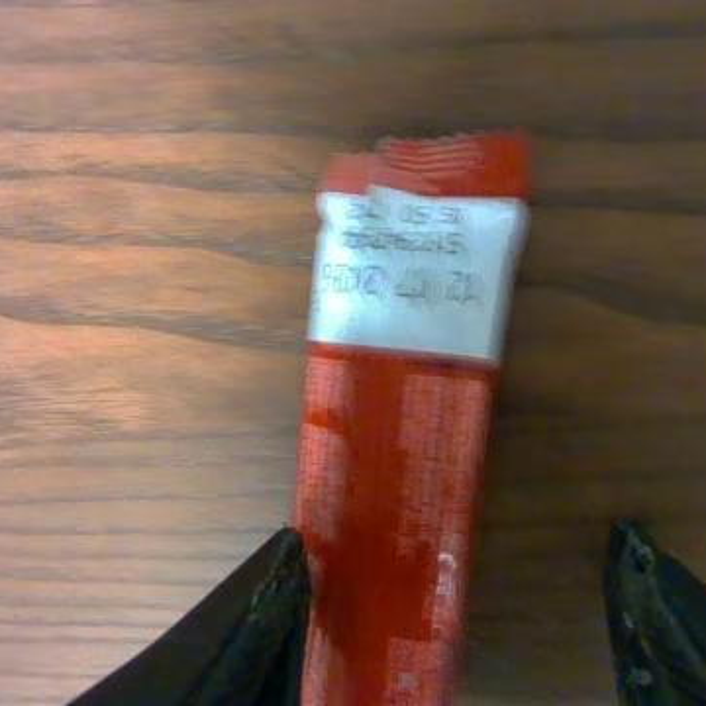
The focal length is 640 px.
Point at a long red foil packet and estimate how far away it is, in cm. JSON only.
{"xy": [420, 202], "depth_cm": 9.7}
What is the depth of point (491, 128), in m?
0.107
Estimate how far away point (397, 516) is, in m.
0.092
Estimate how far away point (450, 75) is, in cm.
10.8
